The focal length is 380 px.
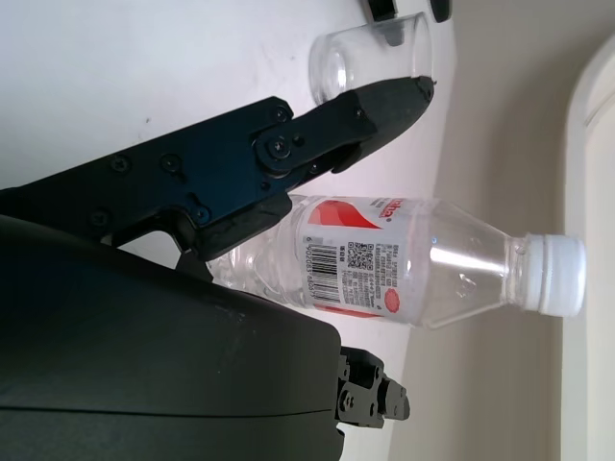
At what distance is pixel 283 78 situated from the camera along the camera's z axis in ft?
0.812

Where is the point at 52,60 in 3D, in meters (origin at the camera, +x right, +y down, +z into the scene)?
(-0.089, -0.058, 0.127)

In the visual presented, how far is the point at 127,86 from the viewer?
151mm

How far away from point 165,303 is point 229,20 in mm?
187

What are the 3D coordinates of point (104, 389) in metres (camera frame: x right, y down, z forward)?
(-0.029, 0.022, 0.051)

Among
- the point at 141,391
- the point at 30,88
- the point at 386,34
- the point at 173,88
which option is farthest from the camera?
the point at 386,34

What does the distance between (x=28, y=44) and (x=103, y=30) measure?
1.12 inches

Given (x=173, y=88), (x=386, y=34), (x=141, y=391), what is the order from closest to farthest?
(x=141, y=391) < (x=173, y=88) < (x=386, y=34)

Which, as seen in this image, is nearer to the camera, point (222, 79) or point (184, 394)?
point (184, 394)

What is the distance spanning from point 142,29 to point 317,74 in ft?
0.487

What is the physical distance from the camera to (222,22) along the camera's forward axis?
19.4 cm

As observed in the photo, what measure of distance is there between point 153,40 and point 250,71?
0.066 m

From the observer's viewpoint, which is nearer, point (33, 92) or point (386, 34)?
point (33, 92)

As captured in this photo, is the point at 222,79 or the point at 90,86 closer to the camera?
the point at 90,86

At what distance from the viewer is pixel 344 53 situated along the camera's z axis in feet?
0.951

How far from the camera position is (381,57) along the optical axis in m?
0.279

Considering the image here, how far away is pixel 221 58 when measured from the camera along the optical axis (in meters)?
0.195

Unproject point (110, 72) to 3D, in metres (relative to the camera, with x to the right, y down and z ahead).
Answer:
(-0.079, -0.061, 0.144)

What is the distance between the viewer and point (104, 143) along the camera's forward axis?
145mm

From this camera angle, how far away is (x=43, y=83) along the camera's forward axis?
125 mm

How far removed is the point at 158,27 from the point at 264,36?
8.1cm

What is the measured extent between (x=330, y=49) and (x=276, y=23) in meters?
0.059

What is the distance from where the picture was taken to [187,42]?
0.575 ft
